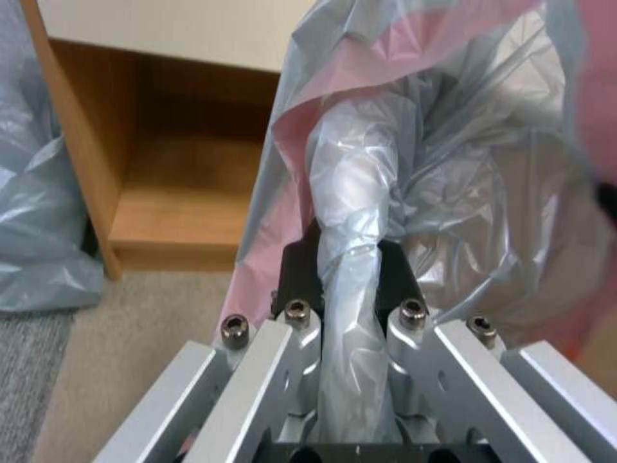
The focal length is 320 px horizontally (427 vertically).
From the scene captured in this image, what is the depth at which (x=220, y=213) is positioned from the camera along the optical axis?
1.592ft

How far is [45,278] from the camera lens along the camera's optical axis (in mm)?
380

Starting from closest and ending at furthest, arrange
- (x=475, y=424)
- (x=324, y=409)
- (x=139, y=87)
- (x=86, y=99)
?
1. (x=475, y=424)
2. (x=324, y=409)
3. (x=86, y=99)
4. (x=139, y=87)

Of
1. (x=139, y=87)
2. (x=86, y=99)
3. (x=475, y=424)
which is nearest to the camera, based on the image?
(x=475, y=424)

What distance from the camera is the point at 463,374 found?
0.237ft

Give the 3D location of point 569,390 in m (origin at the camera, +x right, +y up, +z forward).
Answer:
(0.058, -0.027, 0.068)

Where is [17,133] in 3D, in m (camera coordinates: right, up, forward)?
(-0.336, 0.084, 0.352)

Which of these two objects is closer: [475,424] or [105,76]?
[475,424]

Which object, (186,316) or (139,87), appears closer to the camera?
(186,316)

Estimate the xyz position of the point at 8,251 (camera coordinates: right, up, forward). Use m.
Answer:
(-0.352, -0.018, 0.359)

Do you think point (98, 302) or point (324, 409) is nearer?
point (324, 409)

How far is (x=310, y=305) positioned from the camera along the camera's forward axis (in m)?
0.103

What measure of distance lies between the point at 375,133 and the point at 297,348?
0.231 feet

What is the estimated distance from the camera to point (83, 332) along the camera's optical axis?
41.8 cm

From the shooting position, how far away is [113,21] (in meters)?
0.269

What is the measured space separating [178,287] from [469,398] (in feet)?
1.551

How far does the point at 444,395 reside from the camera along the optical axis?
0.080m

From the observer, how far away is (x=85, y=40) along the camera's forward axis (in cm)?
27.6

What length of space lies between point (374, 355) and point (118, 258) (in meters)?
0.464

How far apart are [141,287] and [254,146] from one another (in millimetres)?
268

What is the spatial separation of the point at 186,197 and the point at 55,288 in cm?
18.7

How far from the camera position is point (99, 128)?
382mm

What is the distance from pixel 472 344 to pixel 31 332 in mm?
529
